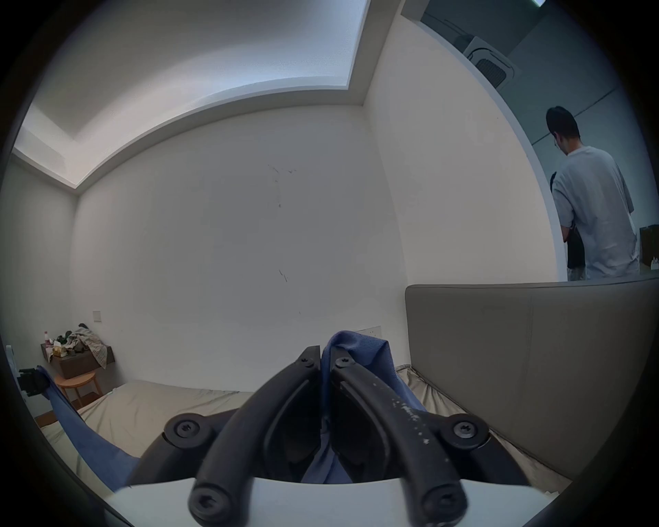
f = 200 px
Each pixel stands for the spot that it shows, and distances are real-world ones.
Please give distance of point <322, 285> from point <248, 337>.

roughly 19.4 inches

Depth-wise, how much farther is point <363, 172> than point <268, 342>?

roughly 5.7 inches

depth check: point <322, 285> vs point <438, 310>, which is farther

point <322, 285>

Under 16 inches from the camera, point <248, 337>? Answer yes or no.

no

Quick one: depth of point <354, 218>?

roughly 41.8 inches

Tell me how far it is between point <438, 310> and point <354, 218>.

roughly 25.6 inches

